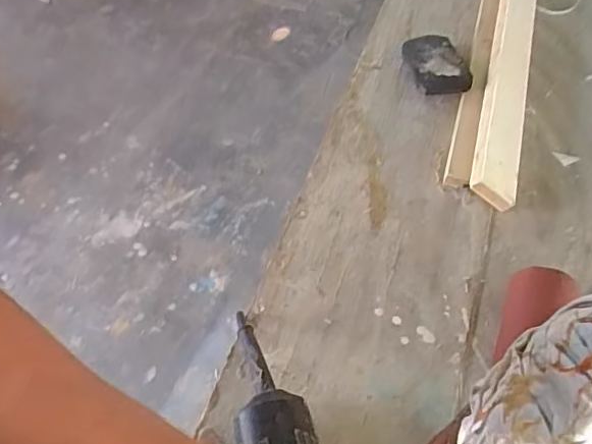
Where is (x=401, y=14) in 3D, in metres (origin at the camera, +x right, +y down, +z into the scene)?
(0.137, -0.267, 0.759)

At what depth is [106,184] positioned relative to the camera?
5.242ft

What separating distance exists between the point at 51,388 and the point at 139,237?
46.16 inches

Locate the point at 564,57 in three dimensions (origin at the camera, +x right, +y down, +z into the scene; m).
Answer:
(0.338, -0.207, 0.729)

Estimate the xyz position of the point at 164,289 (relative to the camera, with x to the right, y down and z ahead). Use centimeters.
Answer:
(-31.0, 16.1, 142.1)

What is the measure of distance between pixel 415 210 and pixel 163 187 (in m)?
1.061

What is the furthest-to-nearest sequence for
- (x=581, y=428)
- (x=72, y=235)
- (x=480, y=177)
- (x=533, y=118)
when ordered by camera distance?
(x=72, y=235)
(x=533, y=118)
(x=480, y=177)
(x=581, y=428)

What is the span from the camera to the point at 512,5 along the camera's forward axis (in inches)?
28.61

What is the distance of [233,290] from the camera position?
141.5 centimetres

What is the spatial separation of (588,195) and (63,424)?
545mm

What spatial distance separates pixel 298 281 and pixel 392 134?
8.33 inches

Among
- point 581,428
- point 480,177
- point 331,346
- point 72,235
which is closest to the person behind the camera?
point 581,428

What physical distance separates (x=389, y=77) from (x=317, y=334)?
33.9 cm

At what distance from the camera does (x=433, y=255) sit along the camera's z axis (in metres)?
0.575

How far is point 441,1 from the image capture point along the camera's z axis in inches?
30.25

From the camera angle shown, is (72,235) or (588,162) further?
(72,235)

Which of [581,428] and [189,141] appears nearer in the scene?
[581,428]

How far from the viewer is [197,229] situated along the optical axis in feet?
4.944

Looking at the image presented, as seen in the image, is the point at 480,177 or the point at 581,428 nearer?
the point at 581,428

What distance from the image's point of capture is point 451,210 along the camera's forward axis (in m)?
0.605

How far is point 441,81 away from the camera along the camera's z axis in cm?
67.1

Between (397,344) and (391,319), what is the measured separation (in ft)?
0.080

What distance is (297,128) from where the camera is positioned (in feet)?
5.423
